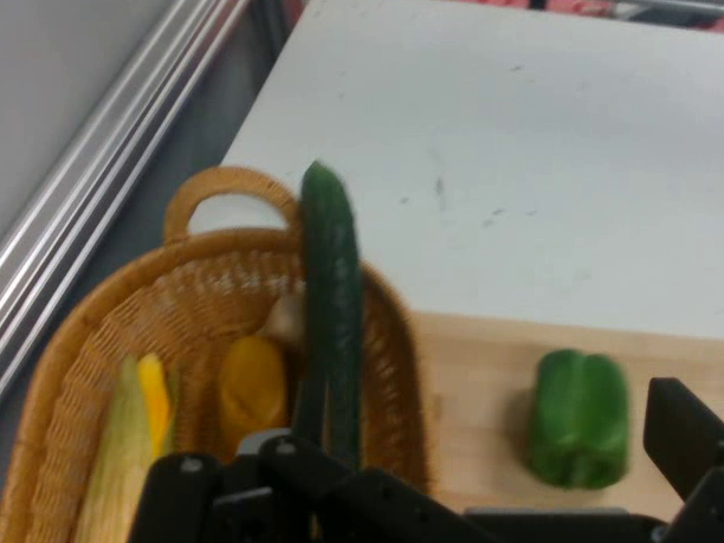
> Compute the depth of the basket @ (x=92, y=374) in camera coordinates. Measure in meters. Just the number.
0.518
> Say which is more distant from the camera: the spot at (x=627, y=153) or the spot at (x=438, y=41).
spot at (x=438, y=41)
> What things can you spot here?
I can see a cucumber, a wicker basket, an ear of corn, a yellow item, a green bell pepper, a wooden board, a white table and parts of a black gripper.
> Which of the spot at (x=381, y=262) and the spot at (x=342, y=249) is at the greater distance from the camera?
spot at (x=381, y=262)
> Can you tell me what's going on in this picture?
A black gripper is holding a cucumber over a wicker basket of produce, with a green bell pepper on a wooden board nearby on a white table.
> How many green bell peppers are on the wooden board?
Just one.
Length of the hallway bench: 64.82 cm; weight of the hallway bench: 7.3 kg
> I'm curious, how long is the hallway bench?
The hallway bench is 64.82 cm long.
